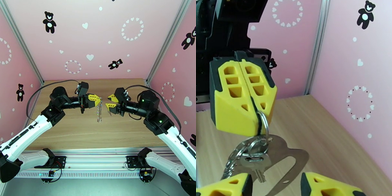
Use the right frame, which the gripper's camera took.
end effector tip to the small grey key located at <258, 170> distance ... 2.9 cm
